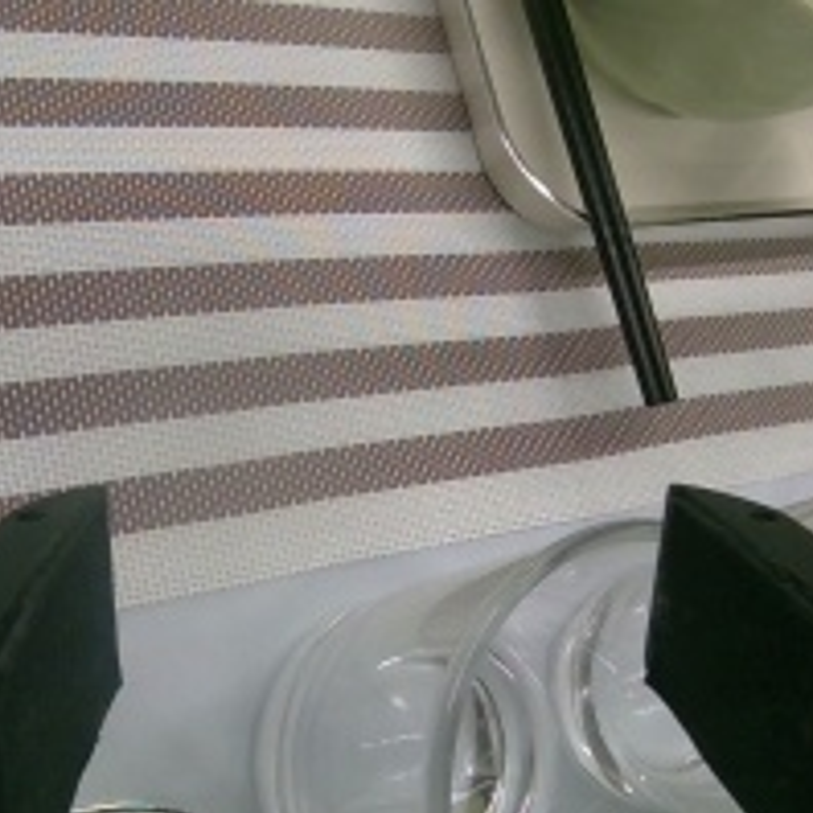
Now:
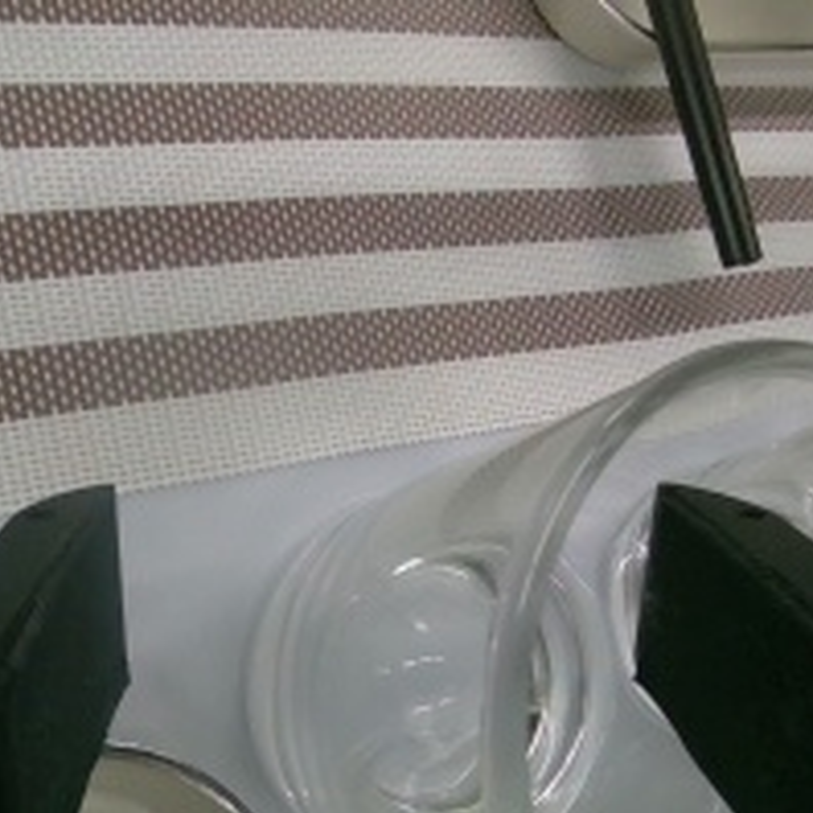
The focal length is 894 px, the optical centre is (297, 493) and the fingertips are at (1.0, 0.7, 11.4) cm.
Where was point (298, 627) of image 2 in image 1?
[298, 708]
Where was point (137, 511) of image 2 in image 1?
[166, 617]
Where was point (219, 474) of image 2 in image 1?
[230, 584]
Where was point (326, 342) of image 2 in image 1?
[319, 473]
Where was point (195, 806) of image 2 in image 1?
out of view
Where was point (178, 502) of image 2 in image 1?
[200, 608]
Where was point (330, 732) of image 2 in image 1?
[322, 795]
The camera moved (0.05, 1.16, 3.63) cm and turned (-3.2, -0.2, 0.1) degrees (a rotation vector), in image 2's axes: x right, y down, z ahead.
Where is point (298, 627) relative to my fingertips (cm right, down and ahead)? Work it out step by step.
Match in image 1: (298, 708)
Lens distortion: small
Corrected for the turn = (298, 708) rotated by (3.2, 0.2, -0.1) degrees = (301, 656)
Disparity in y = 656 − 627 = 29 px
Pixels from centre = 656 − 493 = 163 px
Depth = (focal length × move down − pixels from centre × move ahead) / disparity = (894 × 1.16 − 163 × 3.63) / 29 = (1037.04 − 591.69) / 29 = 445.35 / 29 = 15.4 cm
Right of the camera = (x − centre x) × depth / focal length = (298 − 297) × 15.4 / 894 = 0.0 cm
Down from the camera = (y − centre y) × depth / focal length = (627 − 493) × 15.4 / 894 = 2.3 cm
From the fingertips = (right, down, depth) − fingertips = (0.0, 2.3, 15.4) − (1.0, 0.7, 11.4) = (-1.0, 1.6, 4.0) cm
Between the fingers? no
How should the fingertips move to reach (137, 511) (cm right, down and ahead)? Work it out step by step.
Match in image 1: (166, 617)
Lens distortion: small
Corrected for the turn = (166, 617) rotated by (3.2, 0.2, -0.1) degrees = (170, 567)
Disparity in y = 567 − 511 = 56 px
Pixels from centre = 567 − 493 = 74 px
Depth = (focal length × move down − pixels from centre × move ahead) / disparity = (894 × 1.16 − 74 × 3.63) / 56 = (1037.04 − 268.62) / 56 = 768.42 / 56 = 13.7 cm
Right of the camera = (x − centre x) × depth / focal length = (137 − 297) × 13.7 / 894 = -2.5 cm
Down from the camera = (y − centre y) × depth / focal length = (511 − 493) × 13.7 / 894 = 0.3 cm
From the fingertips = (right, down, depth) − fingertips = (-2.5, 0.3, 13.7) − (1.0, 0.7, 11.4) = (-3.5, -0.4, 2.3) cm
Between the fingers? no
